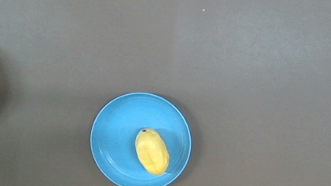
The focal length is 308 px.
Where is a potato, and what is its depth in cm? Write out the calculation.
Location: (152, 151)
Opposite edges: (142, 129), (161, 174)
Size in the image = √((161 - 142)² + (174 - 129)²) = 49 px
Physical size ≈ 9.2 cm
Distance = focal length × physical size / size in the image = 308 × 9.2 / 49 = 57.8 cm
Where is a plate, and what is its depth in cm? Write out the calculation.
Location: (111, 164)
Opposite edges: (90, 141), (191, 141)
Size in the image = 191 - 90 = 101 px
Physical size ≈ 19.9 cm
Distance = focal length × physical size / size in the image = 308 × 19.9 / 101 = 60.7 cm
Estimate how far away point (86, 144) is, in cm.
62.6
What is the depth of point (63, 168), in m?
0.63
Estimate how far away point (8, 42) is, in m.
0.61
